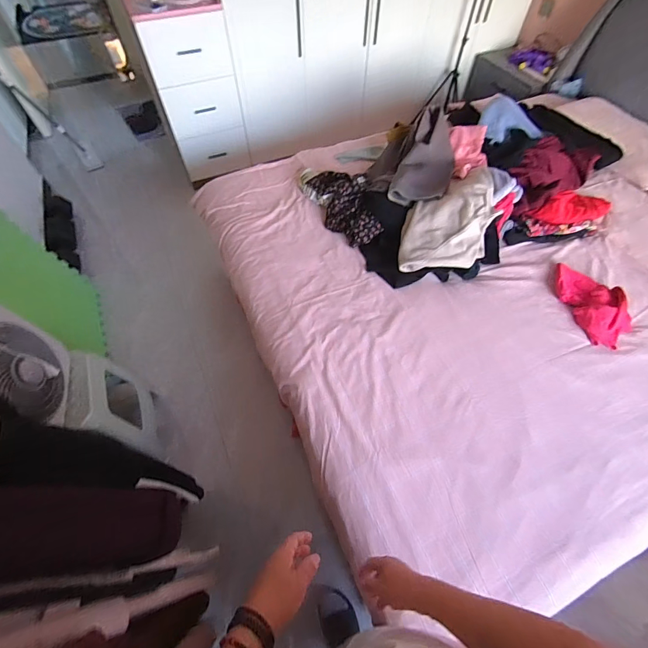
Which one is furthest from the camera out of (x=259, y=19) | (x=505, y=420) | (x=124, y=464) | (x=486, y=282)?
(x=259, y=19)

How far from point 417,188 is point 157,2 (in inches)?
63.45

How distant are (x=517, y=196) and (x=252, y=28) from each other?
154.8 cm

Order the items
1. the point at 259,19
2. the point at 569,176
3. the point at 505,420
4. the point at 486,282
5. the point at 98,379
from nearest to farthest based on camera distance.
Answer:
1. the point at 505,420
2. the point at 98,379
3. the point at 486,282
4. the point at 569,176
5. the point at 259,19

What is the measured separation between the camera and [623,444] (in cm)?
90.8

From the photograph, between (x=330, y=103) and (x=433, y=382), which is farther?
(x=330, y=103)

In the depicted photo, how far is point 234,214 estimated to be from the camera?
1.43 m

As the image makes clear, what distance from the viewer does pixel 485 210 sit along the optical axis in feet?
3.79

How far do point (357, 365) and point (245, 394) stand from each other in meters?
0.69

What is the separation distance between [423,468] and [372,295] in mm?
573

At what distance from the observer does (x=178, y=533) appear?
571 millimetres

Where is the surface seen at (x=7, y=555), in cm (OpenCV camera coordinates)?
(-34.9, 25.6, 37.6)

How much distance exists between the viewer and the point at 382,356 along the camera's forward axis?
1.06 metres

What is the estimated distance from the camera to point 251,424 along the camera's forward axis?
1.47 m

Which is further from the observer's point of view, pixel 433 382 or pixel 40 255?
pixel 40 255

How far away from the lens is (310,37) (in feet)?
6.14

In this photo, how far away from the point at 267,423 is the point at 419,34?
2.52 metres

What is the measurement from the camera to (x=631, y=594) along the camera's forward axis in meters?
1.23

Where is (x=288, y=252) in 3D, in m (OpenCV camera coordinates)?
(-0.134, -0.271, 1.290)

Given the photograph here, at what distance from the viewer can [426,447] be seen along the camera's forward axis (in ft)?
3.00

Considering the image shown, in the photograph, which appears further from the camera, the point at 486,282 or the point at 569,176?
the point at 569,176

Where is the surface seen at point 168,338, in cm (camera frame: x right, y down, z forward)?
(-78.0, 7.5, 171.3)

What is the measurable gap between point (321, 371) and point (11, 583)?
74.6cm
